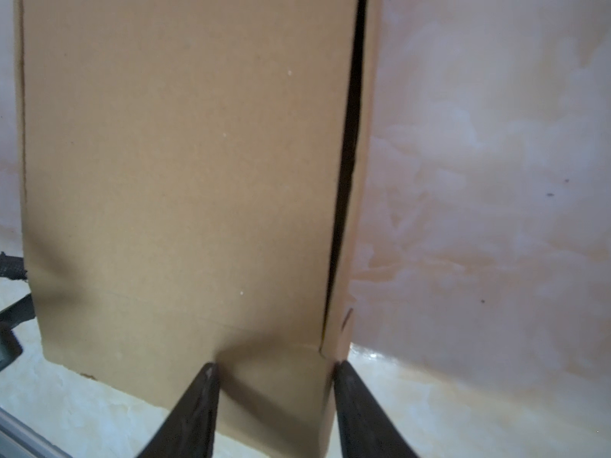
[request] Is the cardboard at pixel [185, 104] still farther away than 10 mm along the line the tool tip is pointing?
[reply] yes
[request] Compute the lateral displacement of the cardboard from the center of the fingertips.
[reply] 29 mm to the left
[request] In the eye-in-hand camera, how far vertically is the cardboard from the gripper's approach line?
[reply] 84 mm up
